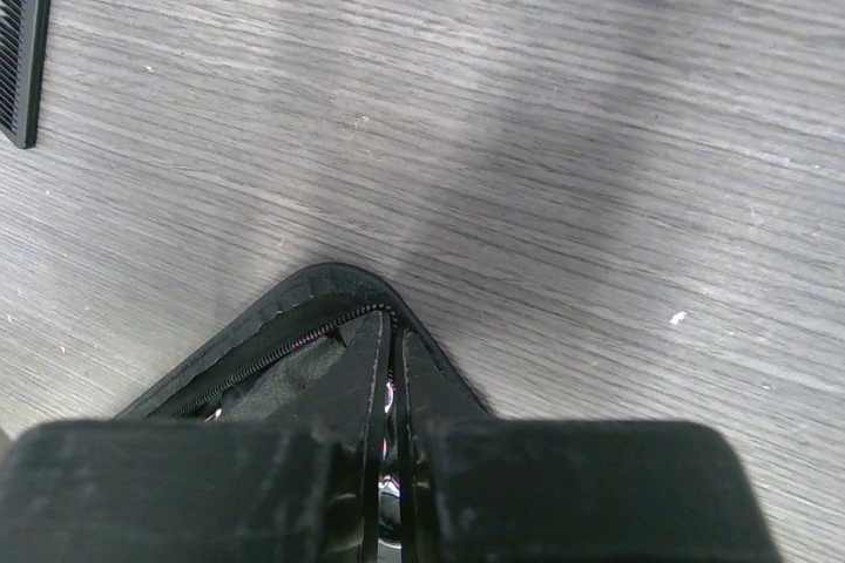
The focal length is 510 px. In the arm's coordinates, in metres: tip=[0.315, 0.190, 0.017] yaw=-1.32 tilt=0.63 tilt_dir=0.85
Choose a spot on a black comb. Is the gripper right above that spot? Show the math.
Black comb: at (17, 65)
Going straight down, the gripper lands at: (403, 331)
Offset right in the image ~ -0.140 m
Offset up in the image ~ 0.076 m
Image right, in the arm's axes = (cos(yaw), sin(yaw)) = (cos(-1.32), sin(-1.32)) = (0.248, -0.969)
Image up, in the arm's axes = (-sin(yaw), cos(yaw)) = (0.969, 0.248)
Move = offset right * image right + offset up * image up = -0.140 * (0.248, -0.969) + 0.076 * (0.969, 0.248) = (0.039, 0.155) m
New position = tip + move = (0.315, 0.190) + (0.039, 0.155) = (0.354, 0.345) m
Distance to move = sqrt(0.039**2 + 0.155**2) = 0.160 m
Lined up (within 0.02 m)? 0.160 >= 0.02, so no
